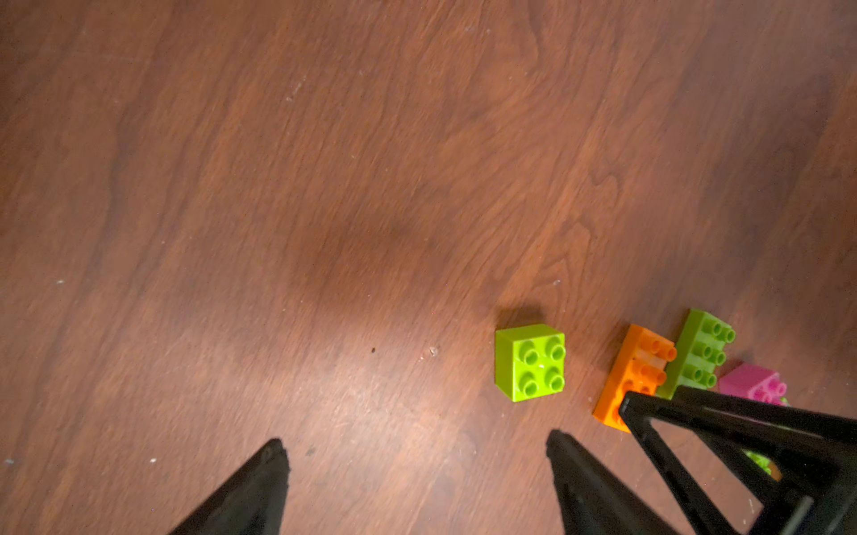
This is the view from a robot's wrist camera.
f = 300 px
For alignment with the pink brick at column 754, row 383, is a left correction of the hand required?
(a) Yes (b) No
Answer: b
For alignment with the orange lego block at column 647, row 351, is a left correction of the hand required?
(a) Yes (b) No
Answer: b
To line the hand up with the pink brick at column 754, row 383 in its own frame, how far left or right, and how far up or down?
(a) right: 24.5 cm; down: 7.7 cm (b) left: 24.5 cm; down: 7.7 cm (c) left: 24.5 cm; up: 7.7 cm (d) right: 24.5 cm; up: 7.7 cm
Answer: a
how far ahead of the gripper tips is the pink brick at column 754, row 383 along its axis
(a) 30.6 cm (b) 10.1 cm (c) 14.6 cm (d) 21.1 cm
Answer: b
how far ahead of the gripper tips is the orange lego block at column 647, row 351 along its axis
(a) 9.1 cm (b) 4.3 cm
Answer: a
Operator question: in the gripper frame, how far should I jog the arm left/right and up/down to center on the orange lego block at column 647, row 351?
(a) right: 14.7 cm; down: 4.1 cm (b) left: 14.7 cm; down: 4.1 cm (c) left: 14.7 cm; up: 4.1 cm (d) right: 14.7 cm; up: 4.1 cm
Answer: a
